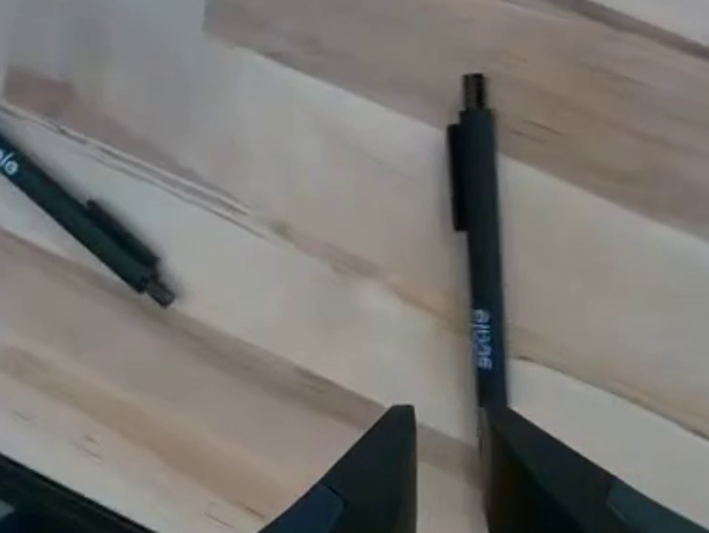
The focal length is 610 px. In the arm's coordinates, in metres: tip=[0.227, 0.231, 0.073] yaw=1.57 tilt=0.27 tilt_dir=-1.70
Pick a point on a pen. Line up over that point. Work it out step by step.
Pen: pixel (479, 250)
Where the gripper would land: (502, 305)
Gap right in the picture ≈ -0.008 m
Gap up in the picture ≈ 0.016 m
Picture right, in the arm's axes = (cos(yaw), sin(yaw)) = (cos(1.57), sin(1.57)) = (0.001, 1.000)
Picture up, in the arm's axes = (-sin(yaw), cos(yaw)) = (-1.000, 0.001)
Move = gap right * picture right + gap up * picture up = -0.008 * (0.001, 1.000) + 0.016 * (-1.000, 0.001) = (-0.016, -0.008) m
Target = tip + move = (0.227, 0.231) + (-0.016, -0.008) = (0.211, 0.223) m
Distance to move = sqrt((-0.016)^2 + (-0.008)^2) = 0.018 m
Lined up already (within 0.02 m)? 0.018 < 0.02, so yes
